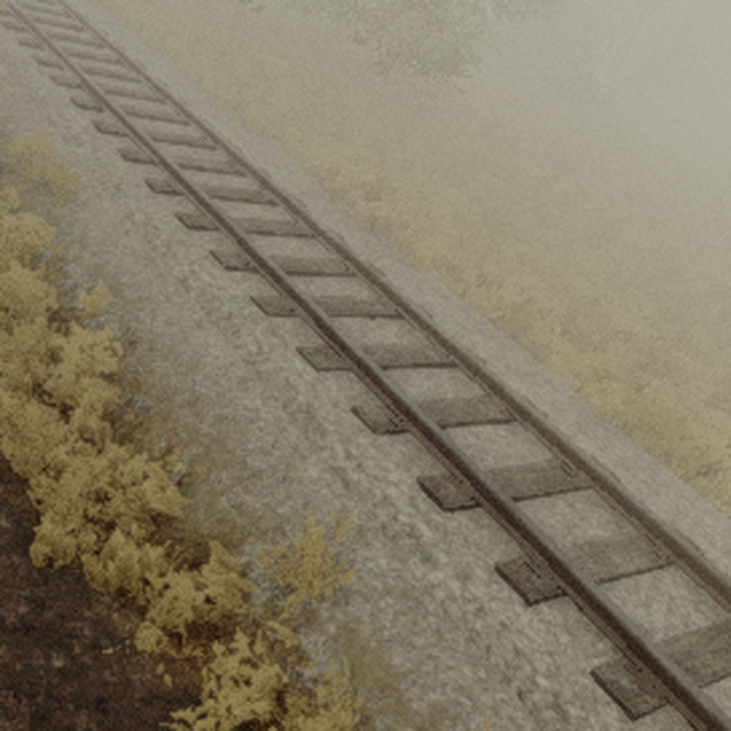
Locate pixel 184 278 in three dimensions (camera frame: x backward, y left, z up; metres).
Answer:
(-9.37, 2.06, 0.99)

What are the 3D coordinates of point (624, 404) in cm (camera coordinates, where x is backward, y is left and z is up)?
(-1133, -314, -44)

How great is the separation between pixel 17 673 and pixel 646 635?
14.4 feet

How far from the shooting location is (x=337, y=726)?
5390mm

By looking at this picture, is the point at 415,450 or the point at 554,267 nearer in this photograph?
the point at 415,450

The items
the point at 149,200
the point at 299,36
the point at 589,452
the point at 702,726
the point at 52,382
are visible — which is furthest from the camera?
the point at 299,36

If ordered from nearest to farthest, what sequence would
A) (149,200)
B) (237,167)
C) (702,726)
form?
(702,726) → (149,200) → (237,167)

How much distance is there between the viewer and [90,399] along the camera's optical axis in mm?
7323

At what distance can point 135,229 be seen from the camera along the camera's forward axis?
10.0 m

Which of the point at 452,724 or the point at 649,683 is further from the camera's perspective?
the point at 649,683

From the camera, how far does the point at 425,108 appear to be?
81.9 ft

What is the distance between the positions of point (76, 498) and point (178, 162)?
7077 mm

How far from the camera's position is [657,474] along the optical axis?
9918mm

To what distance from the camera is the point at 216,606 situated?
6029 millimetres

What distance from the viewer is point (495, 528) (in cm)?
747

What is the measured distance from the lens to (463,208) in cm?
1720

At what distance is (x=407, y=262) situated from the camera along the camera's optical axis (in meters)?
12.8

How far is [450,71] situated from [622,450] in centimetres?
1546

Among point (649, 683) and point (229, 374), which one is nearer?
point (649, 683)

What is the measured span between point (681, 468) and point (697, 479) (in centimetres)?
44

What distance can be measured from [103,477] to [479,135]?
1895cm

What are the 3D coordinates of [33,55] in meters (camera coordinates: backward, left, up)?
(-13.92, 5.75, 5.38)

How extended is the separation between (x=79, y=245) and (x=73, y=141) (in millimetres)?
3155
